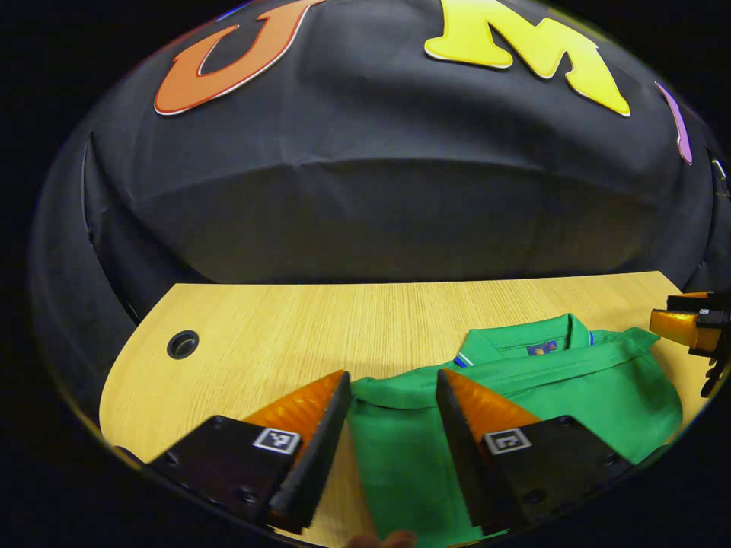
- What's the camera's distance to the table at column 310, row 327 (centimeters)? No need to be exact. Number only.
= 27
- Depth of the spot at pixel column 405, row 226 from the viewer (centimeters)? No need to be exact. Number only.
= 27
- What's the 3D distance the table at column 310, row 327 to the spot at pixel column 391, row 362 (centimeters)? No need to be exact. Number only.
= 10
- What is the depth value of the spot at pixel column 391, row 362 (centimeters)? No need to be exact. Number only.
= 21
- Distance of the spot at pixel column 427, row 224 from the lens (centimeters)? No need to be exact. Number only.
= 27
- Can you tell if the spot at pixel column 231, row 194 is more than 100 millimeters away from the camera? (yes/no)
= yes
